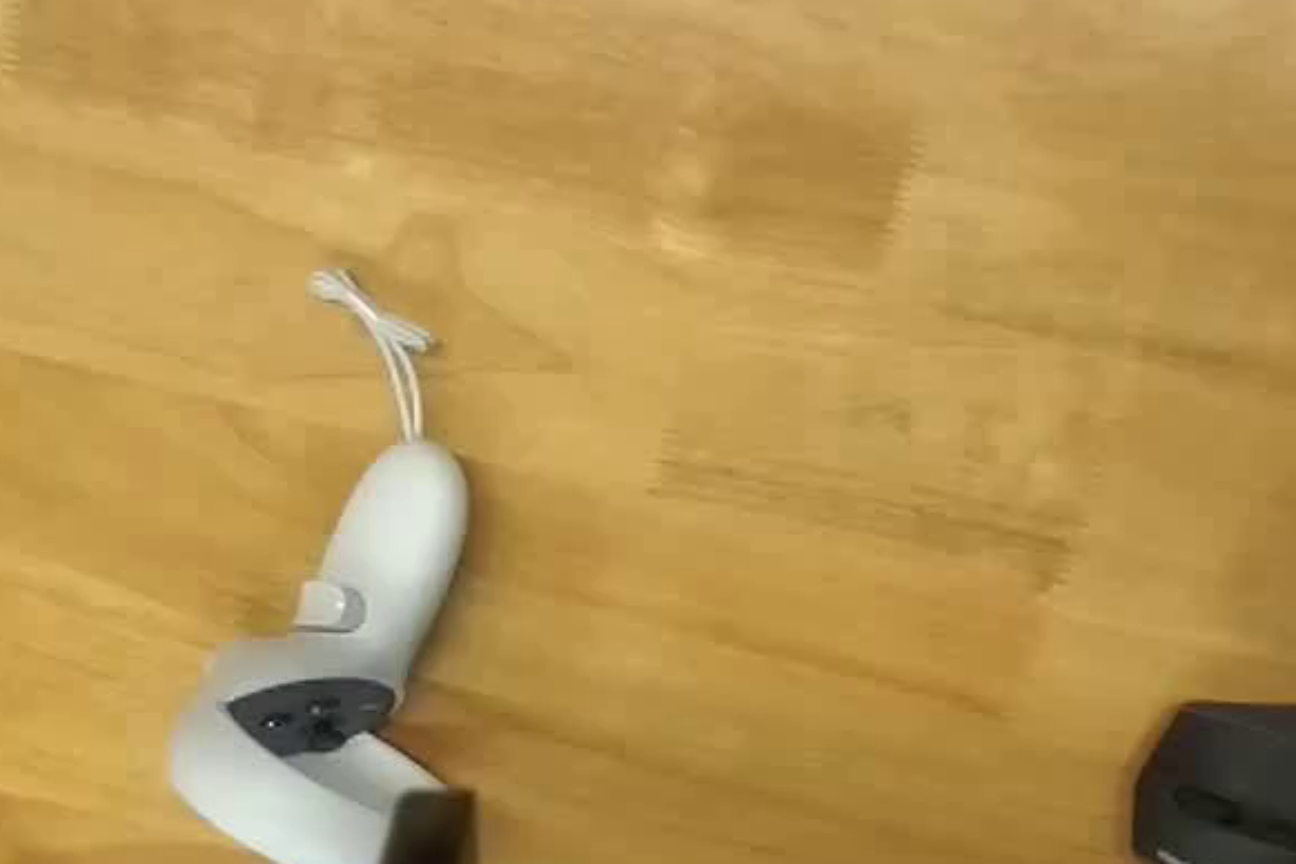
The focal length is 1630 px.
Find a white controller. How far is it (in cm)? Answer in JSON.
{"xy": [288, 767], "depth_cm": 48.4}
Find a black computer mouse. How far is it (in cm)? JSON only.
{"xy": [1268, 773], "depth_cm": 50.5}
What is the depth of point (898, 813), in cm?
55.1
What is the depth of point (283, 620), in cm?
55.0
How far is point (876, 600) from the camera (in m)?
0.531
